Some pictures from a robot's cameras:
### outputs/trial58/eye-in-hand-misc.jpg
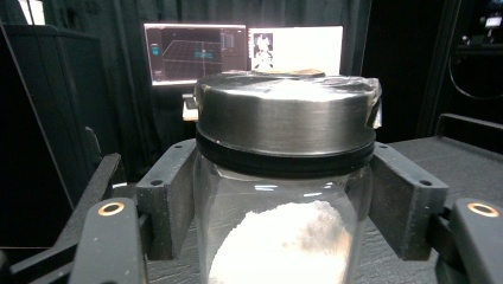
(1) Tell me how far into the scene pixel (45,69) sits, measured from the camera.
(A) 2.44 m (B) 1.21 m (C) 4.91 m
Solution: (B) 1.21 m
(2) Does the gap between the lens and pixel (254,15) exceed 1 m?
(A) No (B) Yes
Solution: (B) Yes
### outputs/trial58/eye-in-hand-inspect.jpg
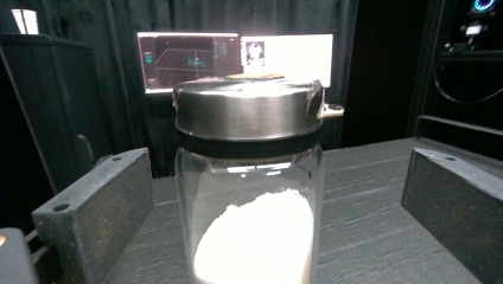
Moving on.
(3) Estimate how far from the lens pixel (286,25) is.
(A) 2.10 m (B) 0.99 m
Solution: (A) 2.10 m
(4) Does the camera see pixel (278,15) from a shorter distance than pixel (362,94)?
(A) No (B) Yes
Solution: (A) No
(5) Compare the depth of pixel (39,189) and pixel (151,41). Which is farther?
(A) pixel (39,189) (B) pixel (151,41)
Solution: (B) pixel (151,41)
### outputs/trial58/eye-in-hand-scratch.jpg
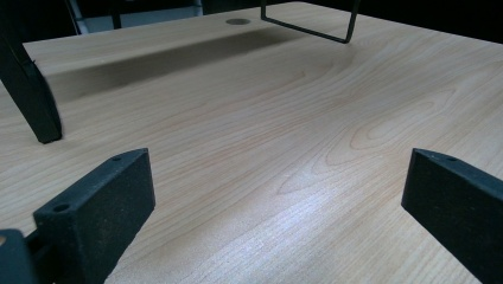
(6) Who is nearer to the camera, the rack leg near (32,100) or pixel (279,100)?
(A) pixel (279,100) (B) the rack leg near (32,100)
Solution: (B) the rack leg near (32,100)
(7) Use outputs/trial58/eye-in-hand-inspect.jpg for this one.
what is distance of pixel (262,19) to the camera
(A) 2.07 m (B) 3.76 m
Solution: (A) 2.07 m
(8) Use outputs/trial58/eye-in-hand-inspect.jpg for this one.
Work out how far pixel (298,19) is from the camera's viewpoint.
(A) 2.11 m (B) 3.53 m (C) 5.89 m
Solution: (A) 2.11 m
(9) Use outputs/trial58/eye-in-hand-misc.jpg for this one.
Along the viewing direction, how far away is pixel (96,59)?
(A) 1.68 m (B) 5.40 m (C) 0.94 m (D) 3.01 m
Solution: (A) 1.68 m
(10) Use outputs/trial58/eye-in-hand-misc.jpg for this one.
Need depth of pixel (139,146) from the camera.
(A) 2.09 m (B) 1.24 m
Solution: (A) 2.09 m
